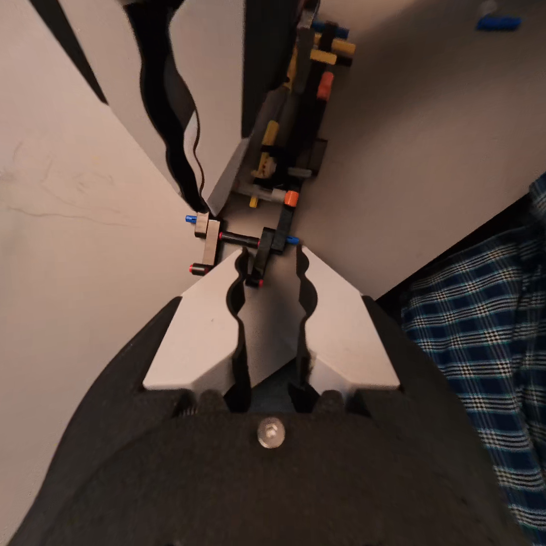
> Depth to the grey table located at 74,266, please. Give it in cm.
16 cm
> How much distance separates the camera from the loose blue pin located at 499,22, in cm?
15 cm
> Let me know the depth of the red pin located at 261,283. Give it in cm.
15 cm
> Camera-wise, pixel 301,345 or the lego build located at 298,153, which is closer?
pixel 301,345
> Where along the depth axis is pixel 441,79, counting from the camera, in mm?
152 mm
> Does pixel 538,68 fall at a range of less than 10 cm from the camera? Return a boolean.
false
